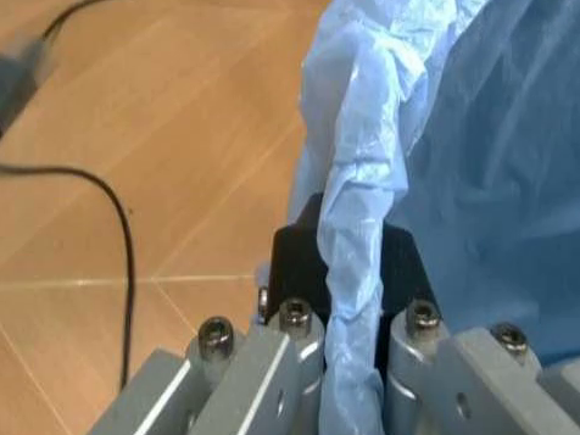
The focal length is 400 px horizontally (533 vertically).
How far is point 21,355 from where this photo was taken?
44.6cm

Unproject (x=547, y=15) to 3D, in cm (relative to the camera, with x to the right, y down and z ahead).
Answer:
(10.1, -5.9, 15.0)

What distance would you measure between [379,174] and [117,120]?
0.57 meters

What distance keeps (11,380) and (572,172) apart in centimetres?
52.2

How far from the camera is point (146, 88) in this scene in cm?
61.9

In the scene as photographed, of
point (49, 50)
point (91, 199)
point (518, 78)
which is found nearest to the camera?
point (518, 78)

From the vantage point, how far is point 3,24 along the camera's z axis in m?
0.65

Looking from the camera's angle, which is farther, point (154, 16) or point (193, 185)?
point (154, 16)

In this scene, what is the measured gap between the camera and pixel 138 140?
57.7cm

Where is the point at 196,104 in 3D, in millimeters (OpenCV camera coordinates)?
(-142, -131, 616)

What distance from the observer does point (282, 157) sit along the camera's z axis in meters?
0.59

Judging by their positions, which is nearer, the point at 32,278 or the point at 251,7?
the point at 32,278

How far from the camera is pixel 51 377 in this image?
0.44 m

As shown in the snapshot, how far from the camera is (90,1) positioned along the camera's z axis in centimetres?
68.8

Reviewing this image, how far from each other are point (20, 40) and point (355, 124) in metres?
0.72

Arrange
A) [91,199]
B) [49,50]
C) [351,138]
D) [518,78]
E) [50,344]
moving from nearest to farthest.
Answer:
[351,138] < [518,78] < [50,344] < [91,199] < [49,50]

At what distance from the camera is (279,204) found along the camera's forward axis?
1.829 feet

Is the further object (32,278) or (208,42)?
(208,42)

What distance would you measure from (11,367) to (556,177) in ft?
1.70

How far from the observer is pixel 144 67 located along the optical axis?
0.64m

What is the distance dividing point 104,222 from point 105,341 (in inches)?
4.82

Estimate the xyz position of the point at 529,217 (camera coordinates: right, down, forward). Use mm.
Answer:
(120, 0, 192)

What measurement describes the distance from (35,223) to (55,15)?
30.8 centimetres
